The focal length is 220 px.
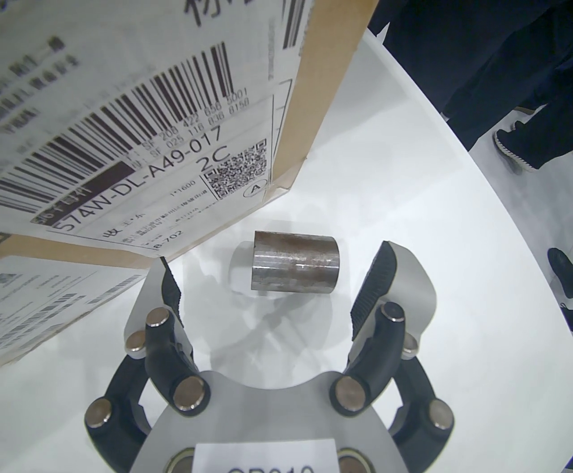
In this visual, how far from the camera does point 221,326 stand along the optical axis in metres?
0.142

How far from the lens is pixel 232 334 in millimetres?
143

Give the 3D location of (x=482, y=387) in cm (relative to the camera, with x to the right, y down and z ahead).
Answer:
(16.1, 12.1, 15.5)

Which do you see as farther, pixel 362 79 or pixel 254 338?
pixel 362 79

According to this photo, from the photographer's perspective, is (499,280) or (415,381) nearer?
(415,381)

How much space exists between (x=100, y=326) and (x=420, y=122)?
297mm

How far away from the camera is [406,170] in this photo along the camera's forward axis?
180mm

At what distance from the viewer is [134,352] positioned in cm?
7.2

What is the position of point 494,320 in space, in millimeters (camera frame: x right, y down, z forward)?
(176, 71, 164)

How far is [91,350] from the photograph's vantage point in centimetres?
12.9

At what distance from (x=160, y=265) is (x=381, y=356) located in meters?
0.099

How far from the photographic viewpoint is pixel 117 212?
0.069m

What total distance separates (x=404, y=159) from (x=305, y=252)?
13.3cm

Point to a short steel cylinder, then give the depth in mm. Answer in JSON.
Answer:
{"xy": [294, 261], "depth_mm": 125}

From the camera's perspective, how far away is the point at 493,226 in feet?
0.581

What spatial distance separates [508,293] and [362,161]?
0.550 ft

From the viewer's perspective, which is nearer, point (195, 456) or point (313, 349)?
point (195, 456)

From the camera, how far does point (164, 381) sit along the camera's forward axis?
0.061 m
